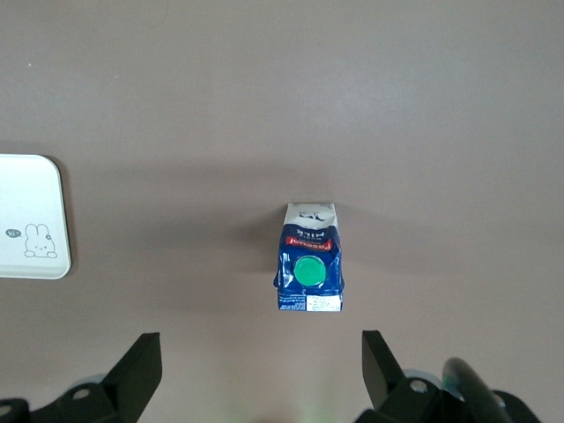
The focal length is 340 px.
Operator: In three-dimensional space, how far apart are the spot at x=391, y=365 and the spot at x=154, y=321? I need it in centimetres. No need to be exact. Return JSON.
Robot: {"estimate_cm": 60}
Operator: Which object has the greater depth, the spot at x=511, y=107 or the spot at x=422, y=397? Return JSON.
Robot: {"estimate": "spot at x=511, y=107"}
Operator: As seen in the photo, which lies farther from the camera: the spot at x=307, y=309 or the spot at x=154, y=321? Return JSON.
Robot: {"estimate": "spot at x=154, y=321"}
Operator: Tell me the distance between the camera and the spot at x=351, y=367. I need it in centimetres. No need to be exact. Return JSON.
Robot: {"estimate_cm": 62}
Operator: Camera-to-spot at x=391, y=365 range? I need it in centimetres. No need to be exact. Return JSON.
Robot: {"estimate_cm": 12}
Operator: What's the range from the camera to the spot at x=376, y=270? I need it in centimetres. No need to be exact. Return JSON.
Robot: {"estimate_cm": 58}
